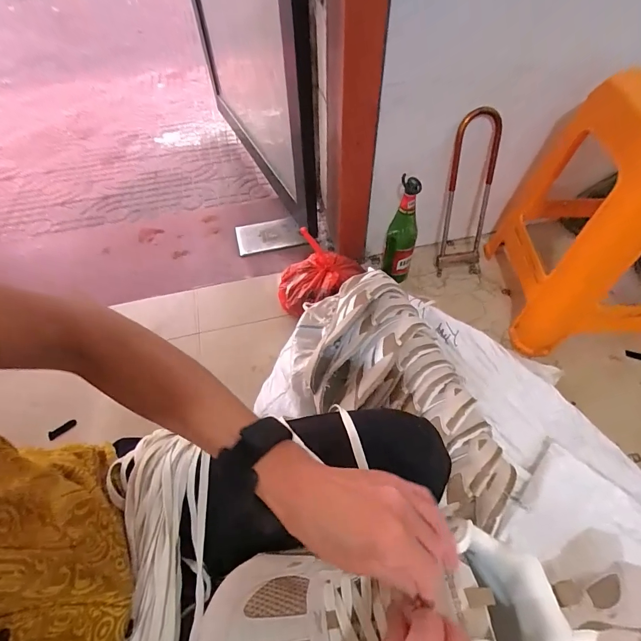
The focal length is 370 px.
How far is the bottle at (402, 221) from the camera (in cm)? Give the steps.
Edge pixels: (416, 178), (392, 278)
True size ≈ 24.8 cm
Size in the image = √((416 - 392)² + (278 - 178)²) = 103 px
Distance = focal length × true size / size in the image = 370 × 24.8 / 103 = 89.1 cm
